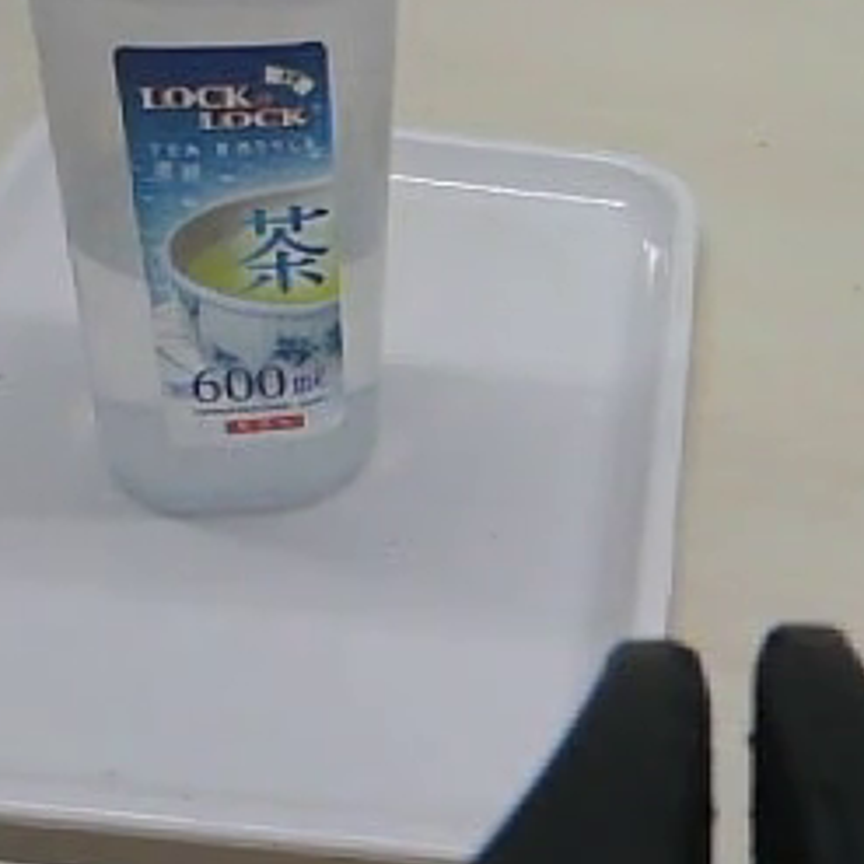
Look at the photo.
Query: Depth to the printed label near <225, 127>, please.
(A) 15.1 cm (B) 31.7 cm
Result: (B) 31.7 cm
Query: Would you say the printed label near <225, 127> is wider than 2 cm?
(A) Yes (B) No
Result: (A) Yes
